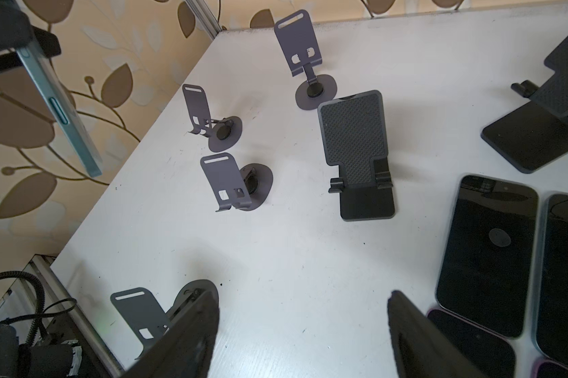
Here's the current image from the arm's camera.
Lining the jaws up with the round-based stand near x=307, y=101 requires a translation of 0.5 inches right and 0.2 inches up.
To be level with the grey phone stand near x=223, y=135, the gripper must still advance 15.6 inches.
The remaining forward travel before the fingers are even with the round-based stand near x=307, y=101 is 15.3 inches.
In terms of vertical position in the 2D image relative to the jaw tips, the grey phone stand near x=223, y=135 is further up.
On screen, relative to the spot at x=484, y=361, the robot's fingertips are higher.
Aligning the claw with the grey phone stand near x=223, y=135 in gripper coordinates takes 6.3 inches left and 2.3 inches down.
